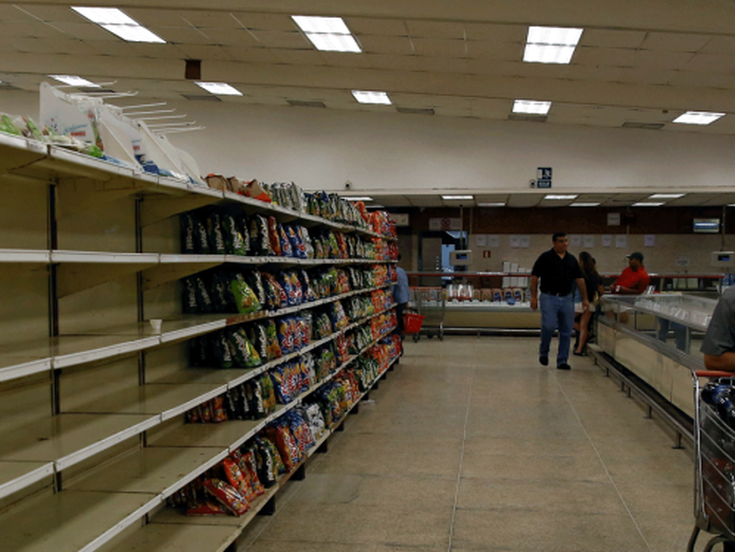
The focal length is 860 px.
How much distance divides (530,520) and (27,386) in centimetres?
270

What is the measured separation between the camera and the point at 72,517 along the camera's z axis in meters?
2.93

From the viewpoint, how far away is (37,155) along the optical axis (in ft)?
7.80

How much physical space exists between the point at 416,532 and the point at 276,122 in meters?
11.1

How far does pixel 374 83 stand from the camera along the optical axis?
1123 cm

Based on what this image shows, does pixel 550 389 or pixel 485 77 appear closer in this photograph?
pixel 550 389

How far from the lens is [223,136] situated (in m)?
14.7

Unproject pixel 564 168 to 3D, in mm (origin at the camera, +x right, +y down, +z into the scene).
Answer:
(3211, -1734, 14375)

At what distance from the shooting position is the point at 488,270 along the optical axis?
57.9 feet

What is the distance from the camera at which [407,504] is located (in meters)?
4.85

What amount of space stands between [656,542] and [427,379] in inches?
227

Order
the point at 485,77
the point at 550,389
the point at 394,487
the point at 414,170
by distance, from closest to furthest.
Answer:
1. the point at 394,487
2. the point at 550,389
3. the point at 485,77
4. the point at 414,170

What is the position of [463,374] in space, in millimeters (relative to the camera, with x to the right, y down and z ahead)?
(1132, 1182, 10244)

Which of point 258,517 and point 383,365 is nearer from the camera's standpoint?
point 258,517

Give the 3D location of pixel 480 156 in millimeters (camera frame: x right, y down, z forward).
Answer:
(1856, -1943, 14461)

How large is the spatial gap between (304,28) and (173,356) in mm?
5609

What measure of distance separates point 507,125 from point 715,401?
11.6m

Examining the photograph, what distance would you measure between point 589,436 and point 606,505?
191 cm

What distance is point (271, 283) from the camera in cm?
491

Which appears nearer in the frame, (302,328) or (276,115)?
(302,328)

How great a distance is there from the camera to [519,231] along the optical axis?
17607 mm

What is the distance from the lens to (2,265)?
2474 mm

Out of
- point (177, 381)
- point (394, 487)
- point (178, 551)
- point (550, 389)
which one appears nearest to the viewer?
point (178, 551)
